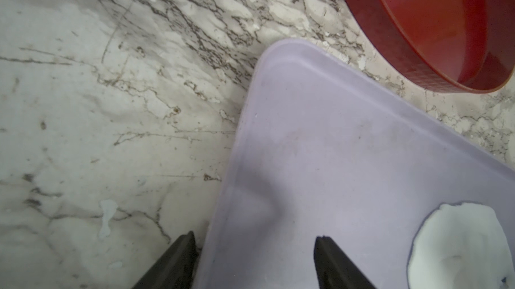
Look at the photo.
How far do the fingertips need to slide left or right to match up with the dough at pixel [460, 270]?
17.9 centimeters right.
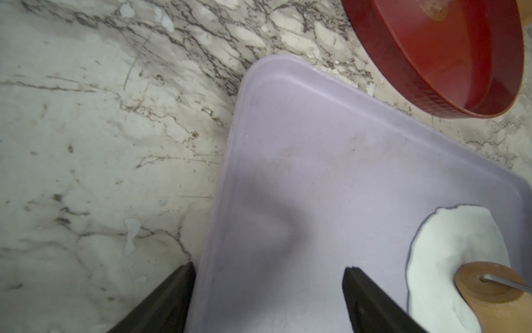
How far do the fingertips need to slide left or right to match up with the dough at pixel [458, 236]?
16.8 centimeters right.
